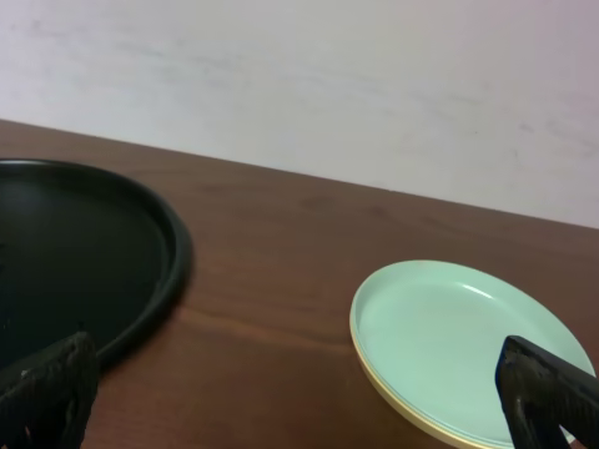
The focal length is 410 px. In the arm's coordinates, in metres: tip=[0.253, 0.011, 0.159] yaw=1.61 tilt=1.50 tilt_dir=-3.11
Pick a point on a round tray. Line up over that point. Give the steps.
Round tray: at (44, 245)
Where the gripper would land: below the picture
Offset right in the picture ≈ -0.222 m
Offset up in the picture ≈ 0.256 m
Picture right, in the arm's axes = (cos(yaw), sin(yaw)) = (cos(1.61), sin(1.61)) = (-0.039, 0.999)
Picture up, in the arm's axes = (-sin(yaw), cos(yaw)) = (-0.999, -0.039)
Move = offset right * picture right + offset up * picture up = -0.222 * (-0.039, 0.999) + 0.256 * (-0.999, -0.039) = (-0.247, -0.232) m
Goal = tip + move = (0.253, 0.011) + (-0.247, -0.232) = (0.006, -0.221) m
Length of the move = sqrt((-0.247)^2 + (-0.232)^2) = 0.339 m
Lined up before the move (within 0.02 m)? 0.339 >= 0.02, so no
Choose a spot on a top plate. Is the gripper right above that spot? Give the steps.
Top plate: at (438, 312)
Where the gripper would land: below the picture
Offset right in the picture ≈ 0.151 m
Offset up in the picture ≈ 0.224 m
Picture right, in the arm's axes = (cos(yaw), sin(yaw)) = (cos(1.61), sin(1.61)) = (-0.039, 0.999)
Picture up, in the arm's axes = (-sin(yaw), cos(yaw)) = (-0.999, -0.039)
Move = offset right * picture right + offset up * picture up = 0.151 * (-0.039, 0.999) + 0.224 * (-0.999, -0.039) = (-0.230, 0.142) m
Goal = tip + move = (0.253, 0.011) + (-0.230, 0.142) = (0.023, 0.153) m
Length of the move = sqrt((-0.230)^2 + 0.142^2) = 0.270 m
Lined up (within 0.02 m)? 0.270 >= 0.02, so no
